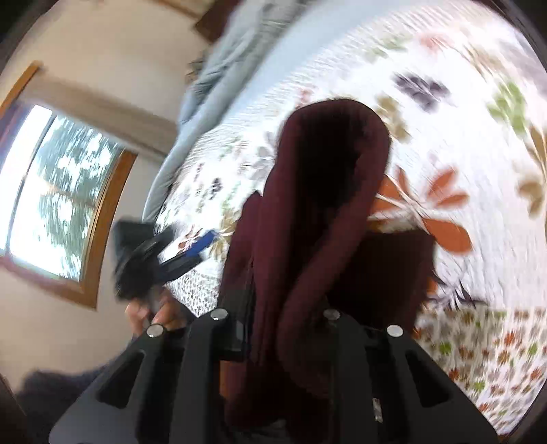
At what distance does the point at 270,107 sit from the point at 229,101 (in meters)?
0.457

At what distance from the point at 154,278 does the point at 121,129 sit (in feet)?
5.395

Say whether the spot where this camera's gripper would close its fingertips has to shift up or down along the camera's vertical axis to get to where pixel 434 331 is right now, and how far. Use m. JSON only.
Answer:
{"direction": "down", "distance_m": 0.060}

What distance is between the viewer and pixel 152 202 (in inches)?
41.20

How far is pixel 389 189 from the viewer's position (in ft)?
0.684

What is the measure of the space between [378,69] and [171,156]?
3.344ft

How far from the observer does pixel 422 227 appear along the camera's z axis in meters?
0.167

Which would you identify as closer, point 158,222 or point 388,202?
point 388,202

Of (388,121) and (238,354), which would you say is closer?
(238,354)

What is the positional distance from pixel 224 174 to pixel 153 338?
0.591 metres

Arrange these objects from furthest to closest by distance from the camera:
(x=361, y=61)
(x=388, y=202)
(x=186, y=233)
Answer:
(x=186, y=233), (x=361, y=61), (x=388, y=202)

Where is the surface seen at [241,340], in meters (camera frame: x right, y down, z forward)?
(-0.013, 0.045, 0.071)

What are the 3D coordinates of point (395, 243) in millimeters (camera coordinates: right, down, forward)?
(116, 19, 178)

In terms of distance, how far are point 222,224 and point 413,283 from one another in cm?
43.8

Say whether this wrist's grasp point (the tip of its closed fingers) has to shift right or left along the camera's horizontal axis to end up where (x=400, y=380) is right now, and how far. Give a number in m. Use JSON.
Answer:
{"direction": "right", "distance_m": 0.039}

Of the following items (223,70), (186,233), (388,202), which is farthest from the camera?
(223,70)

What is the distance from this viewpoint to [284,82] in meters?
0.555

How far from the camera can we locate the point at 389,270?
0.560 feet

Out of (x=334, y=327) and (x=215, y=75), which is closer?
(x=334, y=327)

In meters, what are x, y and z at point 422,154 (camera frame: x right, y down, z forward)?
(0.165, -0.078, 0.182)

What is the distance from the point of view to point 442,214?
15.3 cm

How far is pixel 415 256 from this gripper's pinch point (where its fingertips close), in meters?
0.129

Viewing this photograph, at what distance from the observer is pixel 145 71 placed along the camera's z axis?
130.1cm

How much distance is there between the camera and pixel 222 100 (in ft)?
2.830

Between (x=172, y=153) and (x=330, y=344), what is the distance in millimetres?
1136

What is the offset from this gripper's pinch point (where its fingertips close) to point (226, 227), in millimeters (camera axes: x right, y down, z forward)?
(-113, -28, 352)

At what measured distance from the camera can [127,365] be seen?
1.83 inches
